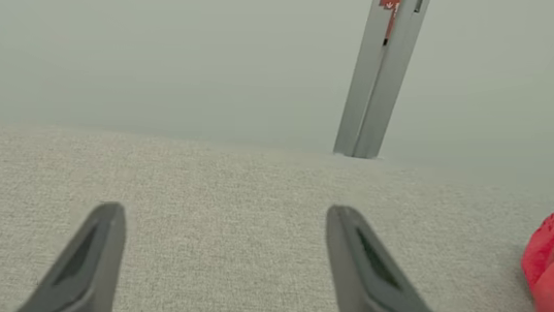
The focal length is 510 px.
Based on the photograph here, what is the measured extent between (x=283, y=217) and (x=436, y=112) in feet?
1.695

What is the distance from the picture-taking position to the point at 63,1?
2.215 ft

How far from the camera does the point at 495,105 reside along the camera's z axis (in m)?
0.814

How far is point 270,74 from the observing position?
75.3 centimetres

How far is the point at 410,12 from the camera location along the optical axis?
2.431 ft

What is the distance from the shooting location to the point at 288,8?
2.351ft

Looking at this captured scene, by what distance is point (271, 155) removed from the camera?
46.1cm

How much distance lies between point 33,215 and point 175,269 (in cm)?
10.5

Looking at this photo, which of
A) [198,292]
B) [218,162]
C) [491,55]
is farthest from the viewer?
[491,55]

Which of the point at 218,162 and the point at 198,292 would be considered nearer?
the point at 198,292

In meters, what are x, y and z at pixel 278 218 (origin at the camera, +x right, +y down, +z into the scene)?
(0.000, 0.044, 0.357)

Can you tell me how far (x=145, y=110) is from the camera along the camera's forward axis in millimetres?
753

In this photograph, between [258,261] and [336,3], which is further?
[336,3]

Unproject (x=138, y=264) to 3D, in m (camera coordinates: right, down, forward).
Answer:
(-0.080, 0.063, 0.283)

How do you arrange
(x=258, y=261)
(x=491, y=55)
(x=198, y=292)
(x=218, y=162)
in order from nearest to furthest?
(x=198, y=292)
(x=258, y=261)
(x=218, y=162)
(x=491, y=55)

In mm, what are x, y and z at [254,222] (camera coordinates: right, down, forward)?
(-16, 46, 346)

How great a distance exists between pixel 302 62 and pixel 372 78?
0.107 m

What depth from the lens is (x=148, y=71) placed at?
0.730 meters

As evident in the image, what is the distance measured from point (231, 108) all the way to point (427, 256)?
47.4 cm

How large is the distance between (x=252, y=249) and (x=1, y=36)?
572mm

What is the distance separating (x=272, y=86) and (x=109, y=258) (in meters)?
0.684

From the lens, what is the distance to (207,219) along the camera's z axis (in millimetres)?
340

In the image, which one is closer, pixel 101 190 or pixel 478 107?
pixel 101 190
